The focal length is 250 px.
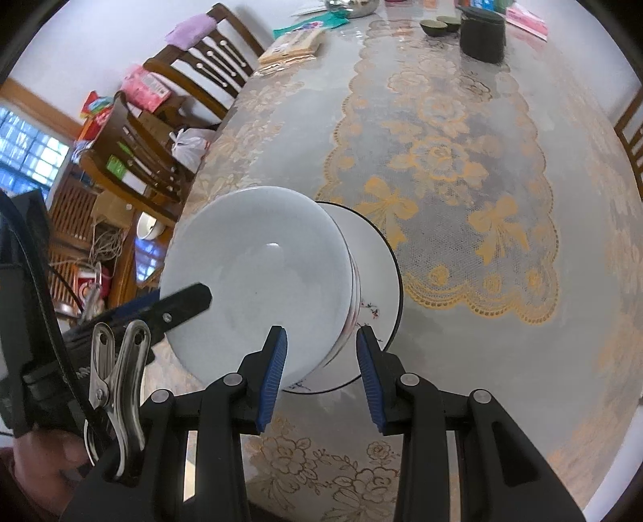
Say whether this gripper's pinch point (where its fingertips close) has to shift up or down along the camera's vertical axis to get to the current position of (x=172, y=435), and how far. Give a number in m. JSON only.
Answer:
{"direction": "down", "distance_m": 0.017}

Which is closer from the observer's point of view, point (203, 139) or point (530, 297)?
point (530, 297)

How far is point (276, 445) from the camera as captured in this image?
23.7 centimetres

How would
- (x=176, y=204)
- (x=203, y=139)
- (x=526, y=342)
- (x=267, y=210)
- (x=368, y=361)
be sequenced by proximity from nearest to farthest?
(x=368, y=361) → (x=267, y=210) → (x=526, y=342) → (x=176, y=204) → (x=203, y=139)

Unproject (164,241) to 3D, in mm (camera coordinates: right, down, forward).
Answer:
(-647, -115, 860)

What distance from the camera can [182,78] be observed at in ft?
1.738

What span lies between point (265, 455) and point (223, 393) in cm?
25.7

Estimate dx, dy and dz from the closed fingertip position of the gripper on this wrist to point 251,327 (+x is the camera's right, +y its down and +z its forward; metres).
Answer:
(-0.048, 0.002, 0.026)

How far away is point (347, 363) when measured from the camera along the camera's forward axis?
0.651 ft

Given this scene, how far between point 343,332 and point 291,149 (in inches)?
11.58

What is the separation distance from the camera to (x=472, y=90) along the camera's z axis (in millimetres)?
255

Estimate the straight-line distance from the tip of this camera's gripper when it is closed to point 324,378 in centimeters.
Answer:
8.7

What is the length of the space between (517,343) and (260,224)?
0.852 ft

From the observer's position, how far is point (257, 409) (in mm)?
69

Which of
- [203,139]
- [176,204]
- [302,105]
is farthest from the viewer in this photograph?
[203,139]

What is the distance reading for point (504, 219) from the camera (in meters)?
0.213

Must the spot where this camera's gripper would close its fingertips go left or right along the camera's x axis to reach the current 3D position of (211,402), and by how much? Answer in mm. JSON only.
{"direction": "left", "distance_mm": 36}

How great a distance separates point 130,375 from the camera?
61mm

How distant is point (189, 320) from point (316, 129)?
306 millimetres

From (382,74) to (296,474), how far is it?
0.598m

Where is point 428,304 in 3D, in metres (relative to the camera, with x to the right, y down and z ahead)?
(0.103, 0.035, 0.225)

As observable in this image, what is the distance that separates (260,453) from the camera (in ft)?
0.788

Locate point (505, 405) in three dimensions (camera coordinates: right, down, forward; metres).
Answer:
(0.186, 0.139, 0.171)

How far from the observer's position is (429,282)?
0.229m

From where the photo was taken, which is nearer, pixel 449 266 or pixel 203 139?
pixel 449 266

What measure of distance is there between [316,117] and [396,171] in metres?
0.163

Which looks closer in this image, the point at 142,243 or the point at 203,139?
the point at 142,243
